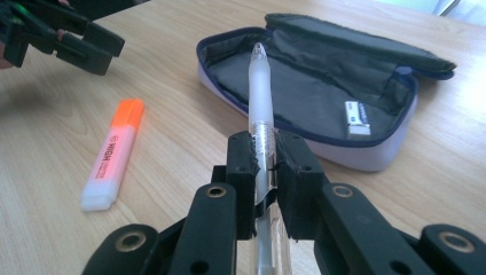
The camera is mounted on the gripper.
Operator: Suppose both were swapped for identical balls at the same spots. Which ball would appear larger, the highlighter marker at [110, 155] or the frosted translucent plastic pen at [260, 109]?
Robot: the frosted translucent plastic pen
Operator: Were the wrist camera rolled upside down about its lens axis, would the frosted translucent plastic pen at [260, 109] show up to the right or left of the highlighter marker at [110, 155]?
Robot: left
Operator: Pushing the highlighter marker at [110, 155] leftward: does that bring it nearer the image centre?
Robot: no
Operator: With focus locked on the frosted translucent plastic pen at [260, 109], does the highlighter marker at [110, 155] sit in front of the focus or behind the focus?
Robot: behind the focus
